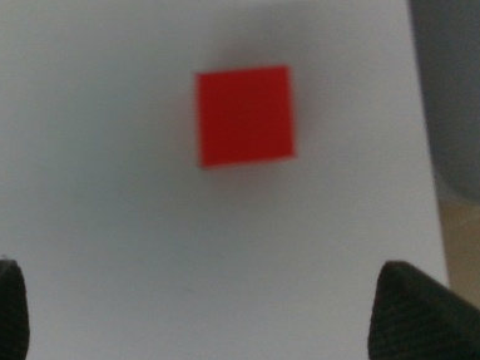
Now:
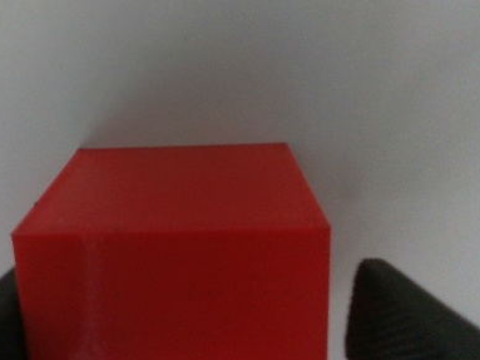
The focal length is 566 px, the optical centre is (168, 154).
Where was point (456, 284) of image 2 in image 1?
[356, 133]
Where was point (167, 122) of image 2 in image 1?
[229, 69]
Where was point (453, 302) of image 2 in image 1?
[356, 142]
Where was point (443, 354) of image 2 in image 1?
on the gripper
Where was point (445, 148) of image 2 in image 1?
[339, 73]
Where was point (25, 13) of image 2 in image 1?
[173, 30]
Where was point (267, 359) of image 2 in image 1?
[278, 108]
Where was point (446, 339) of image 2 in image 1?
on the gripper
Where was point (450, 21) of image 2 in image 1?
[332, 25]
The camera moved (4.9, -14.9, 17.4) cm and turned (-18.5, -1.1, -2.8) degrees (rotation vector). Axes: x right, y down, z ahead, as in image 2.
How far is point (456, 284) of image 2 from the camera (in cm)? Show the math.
Match in image 1: (356, 133)
Lens distortion: small
Without the rotation = (356, 133) rotated by (18.5, 1.1, 2.8) degrees = (386, -49)
Disparity in y = -49 − 284 = -333 px
Pixels from centre = -49 − 154 = -203 px
Depth = (focal length × move down − pixels from centre × move ahead) / disparity = (566 × (-14.9) − (-203) × 17.4) / (-333) = (-8433.4 − (-3532.2)) / (-333) = -4901.2 / (-333) = 14.7 cm
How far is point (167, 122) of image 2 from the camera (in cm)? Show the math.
Match in image 1: (229, 69)
Lens distortion: small
Without the rotation = (229, 69) rotated by (18.5, 1.1, 2.8) degrees = (257, -131)
Disparity in y = -131 − 122 = -253 px
Pixels from centre = -131 − 154 = -285 px
Depth = (focal length × move down − pixels from centre × move ahead) / disparity = (566 × (-14.9) − (-285) × 17.4) / (-253) = (-8433.4 − (-4959)) / (-253) = -3474.4 / (-253) = 13.7 cm
